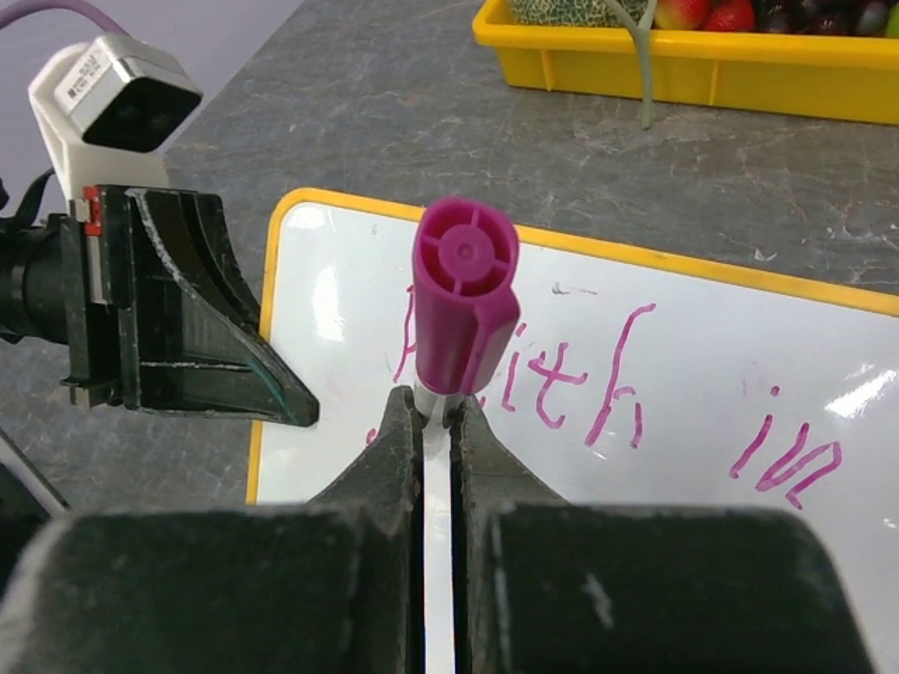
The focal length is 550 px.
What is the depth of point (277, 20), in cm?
66.6
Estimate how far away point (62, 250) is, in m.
0.23
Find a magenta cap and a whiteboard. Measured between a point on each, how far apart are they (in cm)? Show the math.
Magenta cap: pixel (467, 242), depth ≈ 6.3 cm
Whiteboard: pixel (648, 385), depth ≈ 18.7 cm
Gap across the image ≈ 7.2 cm
Depth gap = 18.7 − 6.3 = 12.4 cm
Distance = √(gap across the image² + depth gap²) = √(7.2² + 12.4²) = 14.3 cm
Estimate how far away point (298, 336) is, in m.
0.24
